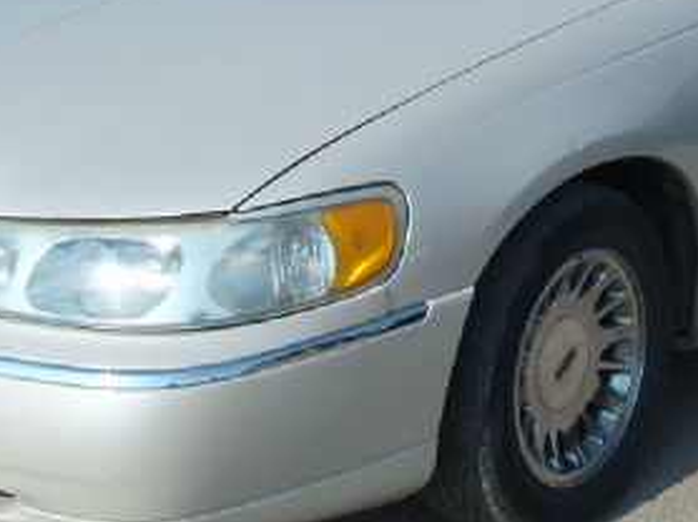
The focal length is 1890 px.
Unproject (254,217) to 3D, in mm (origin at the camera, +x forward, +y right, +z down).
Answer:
(3243, -160, -75)

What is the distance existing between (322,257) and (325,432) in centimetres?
31

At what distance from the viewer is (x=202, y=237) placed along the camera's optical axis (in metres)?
3.23

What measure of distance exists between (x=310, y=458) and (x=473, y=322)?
17.2 inches

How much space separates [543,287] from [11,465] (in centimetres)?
107

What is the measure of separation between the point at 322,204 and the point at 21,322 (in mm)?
552

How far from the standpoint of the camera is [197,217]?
3243 millimetres

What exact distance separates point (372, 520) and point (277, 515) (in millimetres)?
711

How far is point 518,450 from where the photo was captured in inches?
146

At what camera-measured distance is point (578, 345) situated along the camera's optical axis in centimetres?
389

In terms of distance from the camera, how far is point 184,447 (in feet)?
10.5

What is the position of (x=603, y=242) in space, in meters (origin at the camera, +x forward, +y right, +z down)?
(3.81, 0.51, -0.04)

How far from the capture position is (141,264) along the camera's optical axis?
10.6 feet

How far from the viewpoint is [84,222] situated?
3269 millimetres

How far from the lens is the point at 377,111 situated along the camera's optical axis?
3462 mm

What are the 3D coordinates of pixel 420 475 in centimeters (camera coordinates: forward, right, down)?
(353, 13, 40)

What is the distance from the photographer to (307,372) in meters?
3.25
